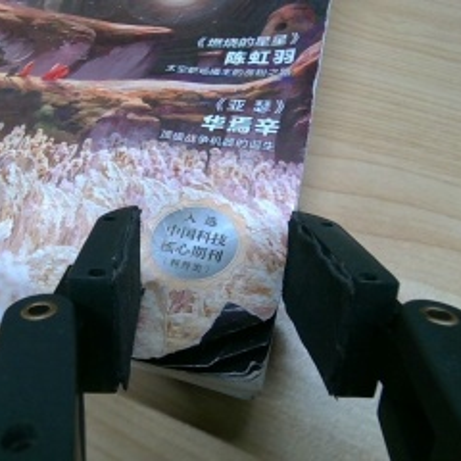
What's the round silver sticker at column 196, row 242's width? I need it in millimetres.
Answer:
22 mm.
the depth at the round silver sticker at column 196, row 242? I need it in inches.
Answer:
4.0 in.
